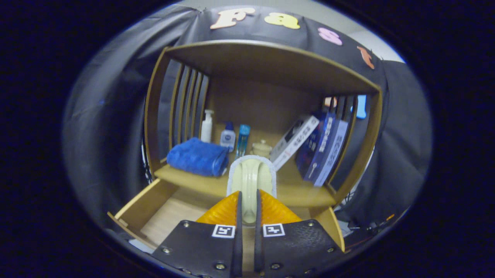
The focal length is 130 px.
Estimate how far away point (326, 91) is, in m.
0.39
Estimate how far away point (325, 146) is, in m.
0.35
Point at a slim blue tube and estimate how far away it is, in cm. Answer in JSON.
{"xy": [243, 139], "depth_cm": 50.0}
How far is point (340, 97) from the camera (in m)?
0.35
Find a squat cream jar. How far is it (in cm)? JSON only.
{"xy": [262, 148], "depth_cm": 48.3}
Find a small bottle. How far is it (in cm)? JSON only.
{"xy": [228, 138], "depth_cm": 51.3}
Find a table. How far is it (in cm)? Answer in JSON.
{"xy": [298, 190], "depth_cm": 33.5}
